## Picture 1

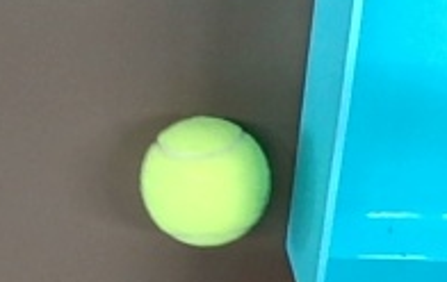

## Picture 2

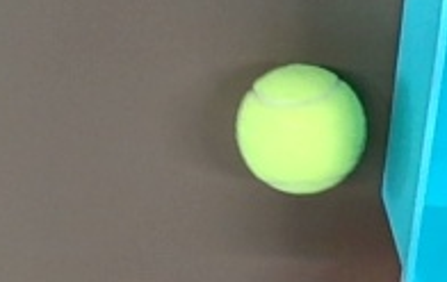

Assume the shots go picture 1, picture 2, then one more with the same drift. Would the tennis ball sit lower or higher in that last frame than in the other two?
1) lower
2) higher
2) higher
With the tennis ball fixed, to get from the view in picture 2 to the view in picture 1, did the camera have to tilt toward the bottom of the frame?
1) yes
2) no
2) no
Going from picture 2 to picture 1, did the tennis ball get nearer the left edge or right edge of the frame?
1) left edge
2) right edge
1) left edge
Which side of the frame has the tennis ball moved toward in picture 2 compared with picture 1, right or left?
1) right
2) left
1) right
